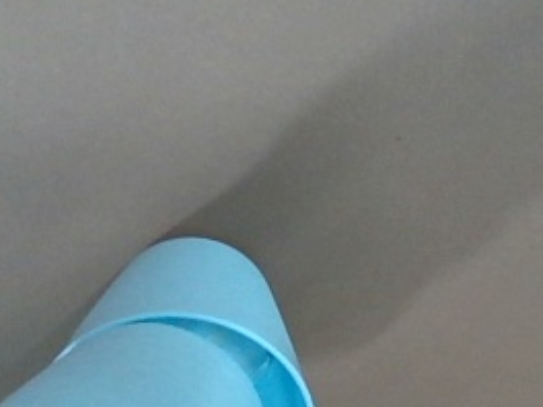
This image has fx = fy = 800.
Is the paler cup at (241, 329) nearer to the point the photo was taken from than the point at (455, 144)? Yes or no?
yes

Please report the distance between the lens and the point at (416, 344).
29.4 cm

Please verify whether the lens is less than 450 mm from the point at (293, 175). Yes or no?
yes

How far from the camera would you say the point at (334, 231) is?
27.8 cm

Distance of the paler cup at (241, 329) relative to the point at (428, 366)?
11.9 cm

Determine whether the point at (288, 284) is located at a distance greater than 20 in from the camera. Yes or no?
no

